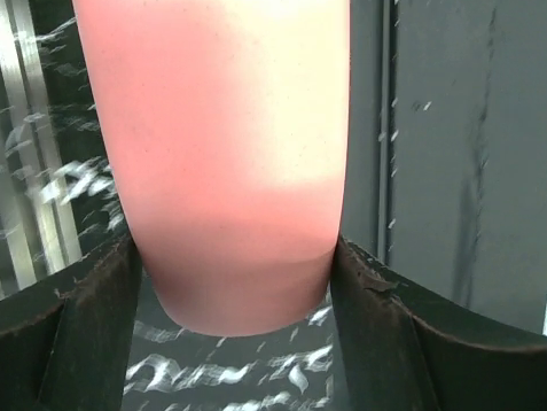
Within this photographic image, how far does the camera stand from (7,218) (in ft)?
0.97

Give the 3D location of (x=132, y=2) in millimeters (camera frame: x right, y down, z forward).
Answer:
(-31, -44, 93)

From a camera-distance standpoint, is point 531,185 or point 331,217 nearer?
point 331,217

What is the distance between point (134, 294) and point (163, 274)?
12 millimetres

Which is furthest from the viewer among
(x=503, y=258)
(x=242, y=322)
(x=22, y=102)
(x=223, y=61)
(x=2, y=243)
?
(x=503, y=258)

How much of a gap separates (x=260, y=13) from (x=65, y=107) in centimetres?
22.5

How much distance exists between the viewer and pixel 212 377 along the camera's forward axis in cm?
34.9

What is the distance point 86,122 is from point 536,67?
11.50 inches

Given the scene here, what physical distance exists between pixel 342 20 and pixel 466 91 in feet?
0.70

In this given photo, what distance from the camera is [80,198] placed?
295 millimetres

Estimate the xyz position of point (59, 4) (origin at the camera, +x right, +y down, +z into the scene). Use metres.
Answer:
(-0.130, -0.122, 0.257)

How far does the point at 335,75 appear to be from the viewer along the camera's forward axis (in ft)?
0.37

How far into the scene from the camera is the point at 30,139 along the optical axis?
0.918 feet

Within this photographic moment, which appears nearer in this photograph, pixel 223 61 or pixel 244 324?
pixel 223 61

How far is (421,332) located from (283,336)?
27.6cm

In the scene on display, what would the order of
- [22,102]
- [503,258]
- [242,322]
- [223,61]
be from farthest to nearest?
[503,258] > [22,102] > [242,322] > [223,61]

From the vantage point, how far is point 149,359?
339 mm

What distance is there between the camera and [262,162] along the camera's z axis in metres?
0.11

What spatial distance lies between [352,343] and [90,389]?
0.220ft

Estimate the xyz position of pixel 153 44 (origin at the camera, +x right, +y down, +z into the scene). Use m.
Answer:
(-0.027, -0.036, 0.096)

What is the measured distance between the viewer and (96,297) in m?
0.10

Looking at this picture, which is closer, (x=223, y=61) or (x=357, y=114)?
(x=223, y=61)

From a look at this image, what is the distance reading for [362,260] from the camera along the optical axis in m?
0.12
